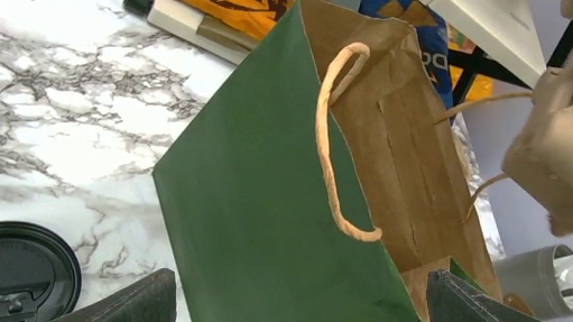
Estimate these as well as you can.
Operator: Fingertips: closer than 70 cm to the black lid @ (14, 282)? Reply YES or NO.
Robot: YES
